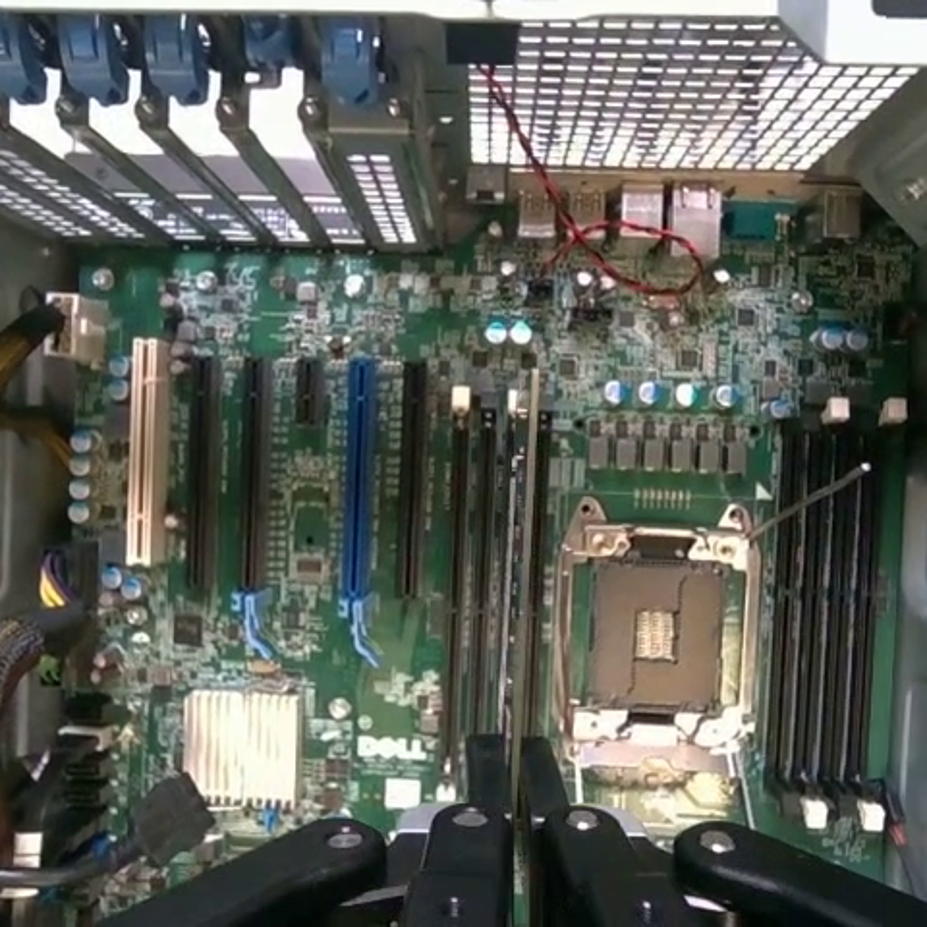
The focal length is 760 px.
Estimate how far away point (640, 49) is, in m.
0.18
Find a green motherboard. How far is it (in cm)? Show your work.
Pixel: (396, 433)
Edges: (104, 569), (899, 535)
Size in the image = sqrt((899 - 104)^2 + (569 - 535)^2) = 796 px
Actual size: about 30.6 cm
Distance from the camera = focal length * actual size / size in the image = 760 * 30.6 / 796 = 29.2 cm
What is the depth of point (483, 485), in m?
0.29
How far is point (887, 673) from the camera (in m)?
0.29
